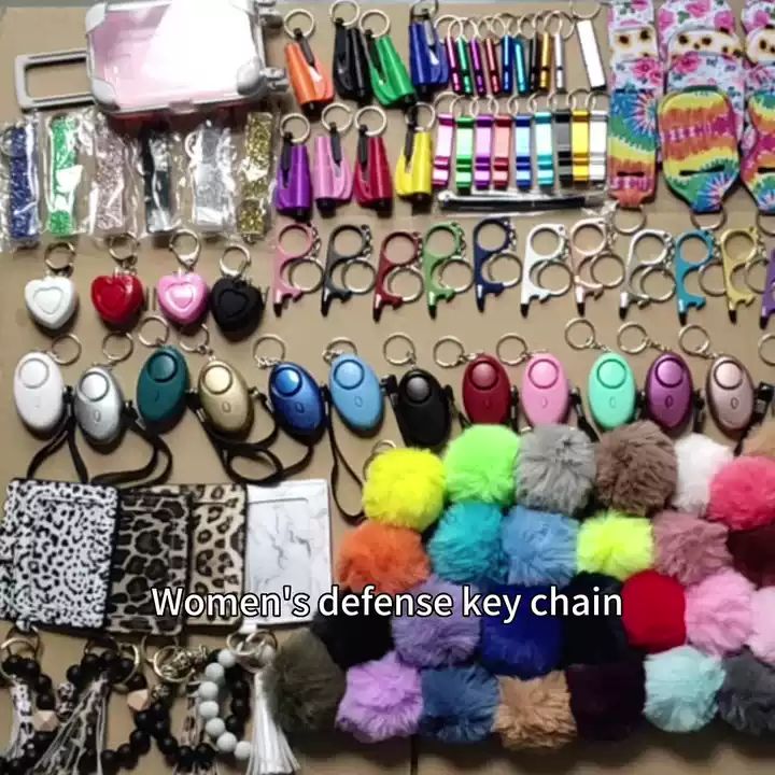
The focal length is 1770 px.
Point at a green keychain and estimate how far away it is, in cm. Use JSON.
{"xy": [62, 174], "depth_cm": 146.9}
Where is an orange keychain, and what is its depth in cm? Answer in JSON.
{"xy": [306, 66], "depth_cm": 146.9}
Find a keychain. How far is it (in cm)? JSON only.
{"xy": [161, 379], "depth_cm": 139.7}
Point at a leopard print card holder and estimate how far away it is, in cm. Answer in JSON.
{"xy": [149, 560], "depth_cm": 136.6}
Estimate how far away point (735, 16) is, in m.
1.480
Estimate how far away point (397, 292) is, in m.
1.424
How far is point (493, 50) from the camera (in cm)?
147.8
